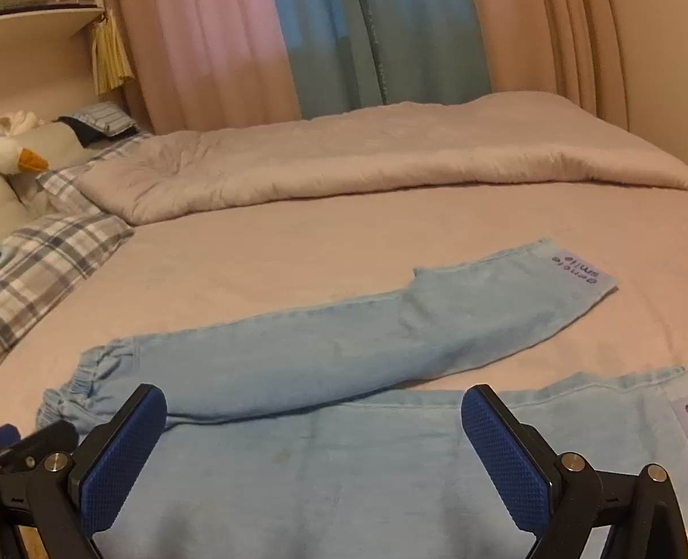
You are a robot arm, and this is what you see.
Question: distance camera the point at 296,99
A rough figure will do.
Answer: 137 cm

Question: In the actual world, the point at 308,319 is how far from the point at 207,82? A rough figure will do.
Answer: 145 cm

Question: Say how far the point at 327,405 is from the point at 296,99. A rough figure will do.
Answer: 141 cm

